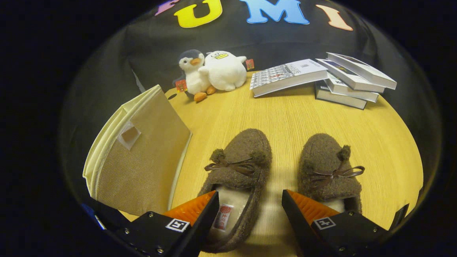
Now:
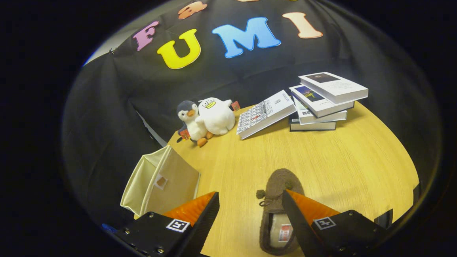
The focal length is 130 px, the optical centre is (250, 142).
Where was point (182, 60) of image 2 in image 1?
[197, 20]
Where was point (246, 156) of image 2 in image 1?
[261, 117]
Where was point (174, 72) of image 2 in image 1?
[184, 30]
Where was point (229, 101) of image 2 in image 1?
[243, 57]
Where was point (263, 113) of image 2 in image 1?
[288, 72]
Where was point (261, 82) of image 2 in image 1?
[280, 51]
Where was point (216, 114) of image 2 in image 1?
[226, 66]
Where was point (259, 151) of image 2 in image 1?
[278, 112]
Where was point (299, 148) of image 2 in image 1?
[329, 117]
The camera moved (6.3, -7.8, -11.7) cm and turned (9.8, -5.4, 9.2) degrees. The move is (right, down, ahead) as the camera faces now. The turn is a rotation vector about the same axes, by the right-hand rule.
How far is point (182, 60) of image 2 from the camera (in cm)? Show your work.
Same point in image 1: (197, 20)
Lens distortion: too large to triangulate
Depth ≈ 59.0 cm
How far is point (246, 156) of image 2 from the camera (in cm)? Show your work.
Same point in image 1: (261, 117)
Lens distortion: too large to triangulate
Depth ≈ 44.4 cm
